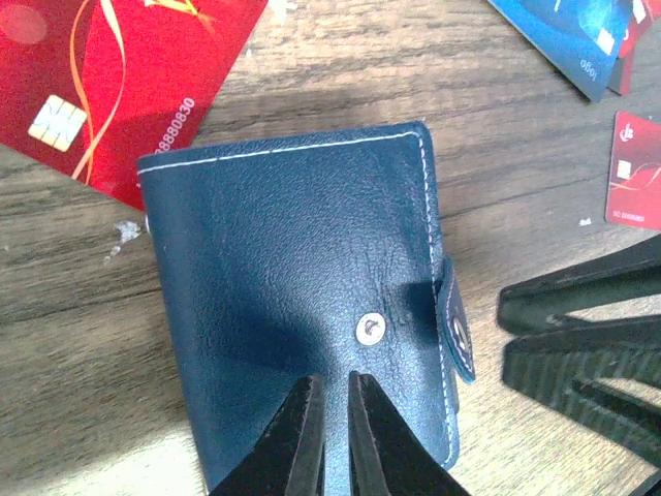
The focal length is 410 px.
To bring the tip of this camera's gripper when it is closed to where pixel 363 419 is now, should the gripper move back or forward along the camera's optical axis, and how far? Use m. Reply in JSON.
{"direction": "back", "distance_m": 0.024}

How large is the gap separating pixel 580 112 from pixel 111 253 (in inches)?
7.75

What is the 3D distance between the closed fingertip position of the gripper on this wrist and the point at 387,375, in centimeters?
2.2

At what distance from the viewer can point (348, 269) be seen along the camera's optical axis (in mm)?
105

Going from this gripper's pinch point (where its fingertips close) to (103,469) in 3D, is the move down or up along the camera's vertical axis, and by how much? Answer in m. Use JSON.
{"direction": "down", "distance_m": 0.022}

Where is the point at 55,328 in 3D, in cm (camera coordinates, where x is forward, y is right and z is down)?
(9.7, -6.8, 1.9)

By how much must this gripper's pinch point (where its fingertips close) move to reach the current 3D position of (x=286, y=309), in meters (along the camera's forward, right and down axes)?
(0.006, -0.013, -0.020)

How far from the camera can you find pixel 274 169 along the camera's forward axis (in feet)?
0.32

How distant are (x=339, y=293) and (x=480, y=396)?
95 mm

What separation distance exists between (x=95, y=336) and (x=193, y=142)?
5.6 cm

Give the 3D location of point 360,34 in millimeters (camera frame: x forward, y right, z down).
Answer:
(129, 8, -70)

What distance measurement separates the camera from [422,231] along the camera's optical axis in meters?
0.11

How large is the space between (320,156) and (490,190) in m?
0.09

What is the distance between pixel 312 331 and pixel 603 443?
0.19 metres

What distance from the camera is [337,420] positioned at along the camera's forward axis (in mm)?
108

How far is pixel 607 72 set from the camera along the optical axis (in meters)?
0.18

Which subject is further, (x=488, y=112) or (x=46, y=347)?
(x=488, y=112)

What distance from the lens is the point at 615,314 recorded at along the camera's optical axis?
0.20 m

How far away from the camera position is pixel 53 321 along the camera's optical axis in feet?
0.32

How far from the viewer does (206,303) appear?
0.10 m

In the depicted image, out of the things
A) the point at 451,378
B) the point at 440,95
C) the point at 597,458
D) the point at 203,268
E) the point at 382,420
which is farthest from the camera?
the point at 597,458

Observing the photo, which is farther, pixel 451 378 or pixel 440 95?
pixel 440 95

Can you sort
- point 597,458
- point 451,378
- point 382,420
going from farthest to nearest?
point 597,458 → point 451,378 → point 382,420

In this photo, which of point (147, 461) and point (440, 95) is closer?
point (147, 461)

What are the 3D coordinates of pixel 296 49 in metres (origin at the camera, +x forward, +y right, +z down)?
(0.120, -0.011, -0.060)

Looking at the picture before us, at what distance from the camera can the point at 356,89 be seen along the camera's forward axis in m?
0.13
